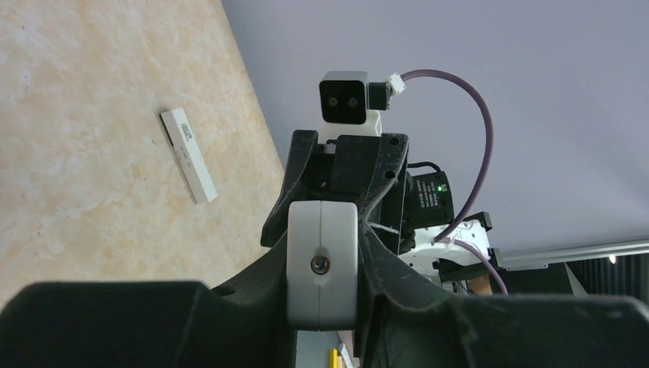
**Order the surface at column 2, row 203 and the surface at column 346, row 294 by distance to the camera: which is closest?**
surface at column 346, row 294

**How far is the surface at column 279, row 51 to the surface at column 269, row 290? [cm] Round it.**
83

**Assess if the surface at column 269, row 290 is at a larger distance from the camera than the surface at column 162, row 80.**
Nope

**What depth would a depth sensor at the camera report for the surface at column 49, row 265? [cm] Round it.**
32

